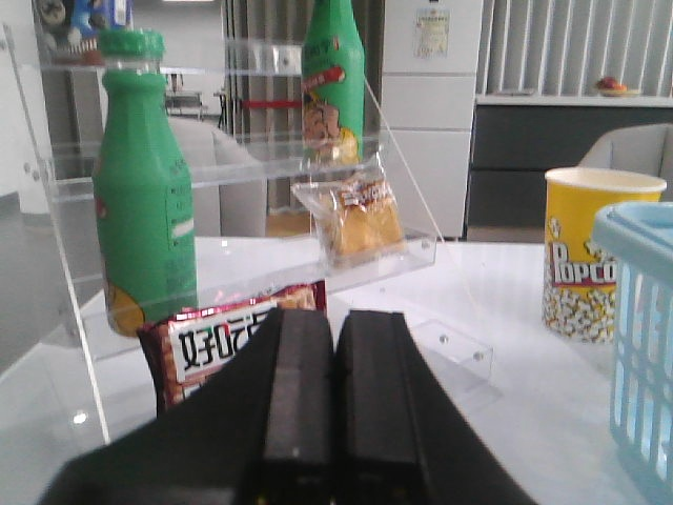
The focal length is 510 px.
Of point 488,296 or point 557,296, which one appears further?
point 488,296

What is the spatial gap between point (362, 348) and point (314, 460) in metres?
0.029

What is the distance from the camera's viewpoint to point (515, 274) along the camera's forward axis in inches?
30.87

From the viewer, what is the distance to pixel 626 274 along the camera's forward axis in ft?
1.196

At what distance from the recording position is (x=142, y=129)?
0.344 meters

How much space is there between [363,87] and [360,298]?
28.7 cm

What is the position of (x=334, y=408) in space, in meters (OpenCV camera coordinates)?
(0.000, 0.029, 0.084)

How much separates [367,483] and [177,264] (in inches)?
12.71

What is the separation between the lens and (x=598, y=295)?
22.06 inches

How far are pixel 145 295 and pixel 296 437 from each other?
31.5 centimetres

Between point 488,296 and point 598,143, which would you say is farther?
point 598,143

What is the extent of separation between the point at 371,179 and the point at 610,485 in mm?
315

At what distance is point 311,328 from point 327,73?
44.1cm

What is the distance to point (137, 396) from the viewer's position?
472 mm

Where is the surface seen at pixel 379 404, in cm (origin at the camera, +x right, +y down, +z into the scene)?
(0.7, 2.8, 8.1)

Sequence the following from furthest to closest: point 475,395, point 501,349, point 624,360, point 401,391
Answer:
1. point 501,349
2. point 475,395
3. point 624,360
4. point 401,391

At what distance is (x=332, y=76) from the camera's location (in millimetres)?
511

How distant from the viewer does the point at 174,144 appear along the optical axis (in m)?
0.364

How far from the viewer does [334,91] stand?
1.691 ft

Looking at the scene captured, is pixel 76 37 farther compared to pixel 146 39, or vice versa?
pixel 76 37

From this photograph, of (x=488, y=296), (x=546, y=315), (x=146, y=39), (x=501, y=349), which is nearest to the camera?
(x=146, y=39)

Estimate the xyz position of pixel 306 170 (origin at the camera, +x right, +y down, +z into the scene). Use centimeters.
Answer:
(-3.1, -5.9, 51.9)

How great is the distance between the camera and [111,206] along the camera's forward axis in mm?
349
